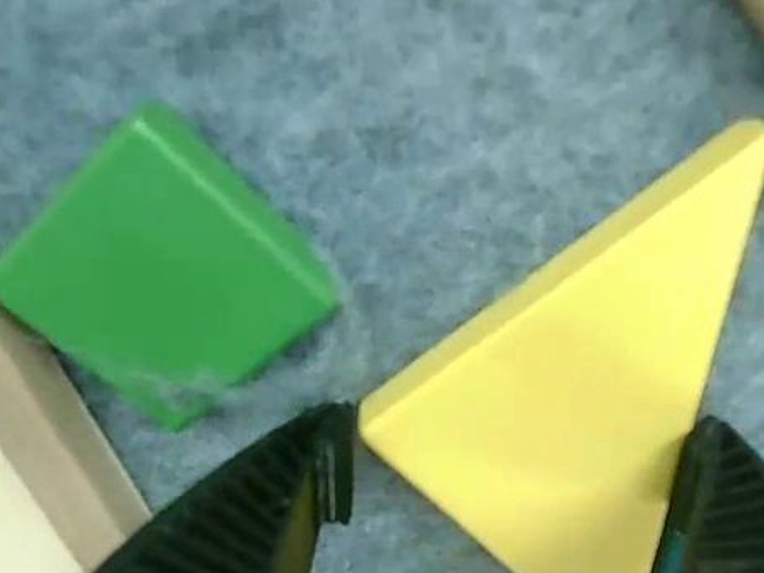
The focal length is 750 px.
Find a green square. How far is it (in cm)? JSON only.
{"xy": [156, 267], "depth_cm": 9.8}
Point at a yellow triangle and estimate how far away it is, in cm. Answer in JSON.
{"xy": [583, 433], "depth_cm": 10.9}
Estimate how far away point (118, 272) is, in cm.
9.9
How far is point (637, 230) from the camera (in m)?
0.097
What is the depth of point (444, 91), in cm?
9.6
